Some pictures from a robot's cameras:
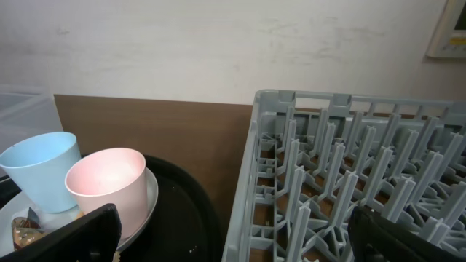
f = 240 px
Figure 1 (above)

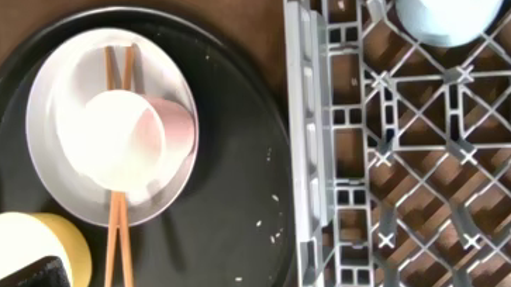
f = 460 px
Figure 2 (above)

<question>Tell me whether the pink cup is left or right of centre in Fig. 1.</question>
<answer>Left.</answer>
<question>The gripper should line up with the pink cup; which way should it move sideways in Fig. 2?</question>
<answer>Left.</answer>
